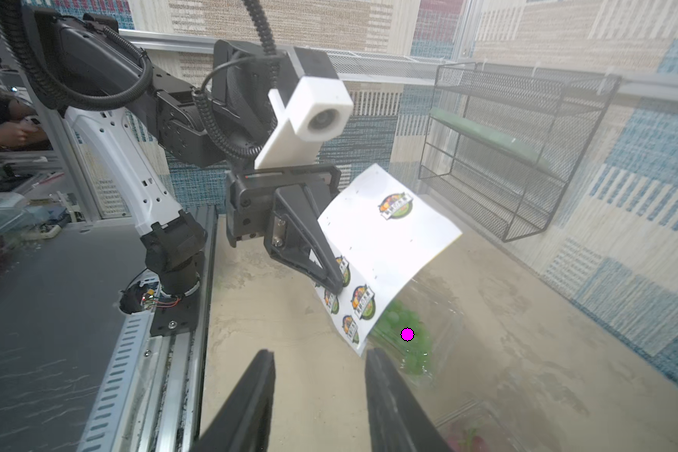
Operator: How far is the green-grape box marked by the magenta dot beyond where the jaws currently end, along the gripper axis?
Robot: Around 23.1 centimetres
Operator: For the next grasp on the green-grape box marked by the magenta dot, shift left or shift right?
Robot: Right
